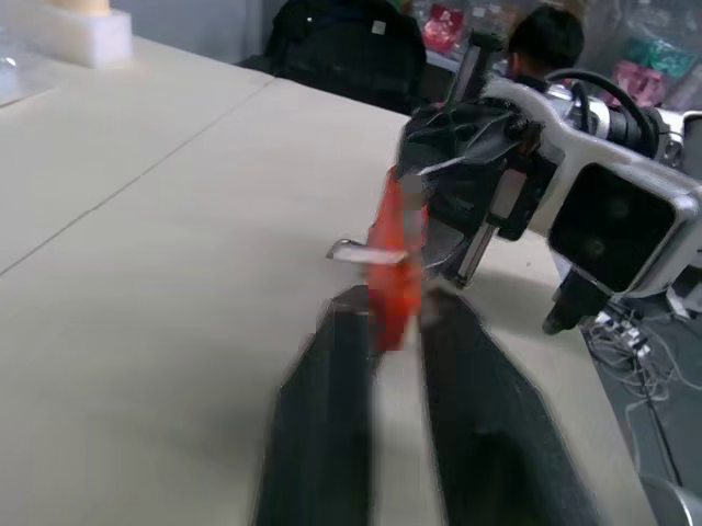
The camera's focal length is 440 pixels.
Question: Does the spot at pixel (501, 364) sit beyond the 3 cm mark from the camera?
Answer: yes

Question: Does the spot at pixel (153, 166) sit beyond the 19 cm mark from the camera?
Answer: yes

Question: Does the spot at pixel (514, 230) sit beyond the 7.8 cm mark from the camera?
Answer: yes

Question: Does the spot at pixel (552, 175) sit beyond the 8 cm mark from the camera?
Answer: yes

